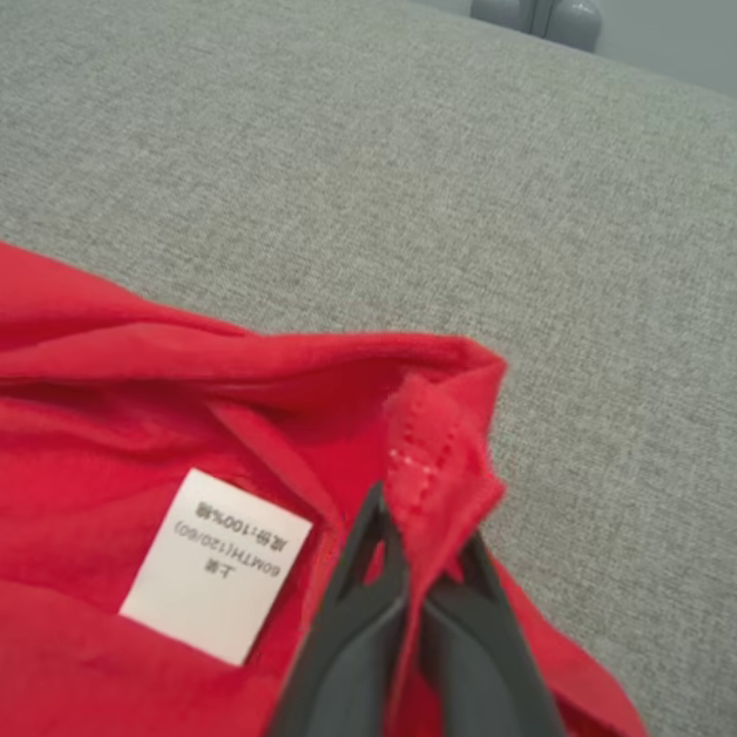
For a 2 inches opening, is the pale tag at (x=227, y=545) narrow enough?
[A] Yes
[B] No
[A] Yes

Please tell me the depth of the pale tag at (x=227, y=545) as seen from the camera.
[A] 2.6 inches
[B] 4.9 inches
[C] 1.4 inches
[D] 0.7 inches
[B] 4.9 inches

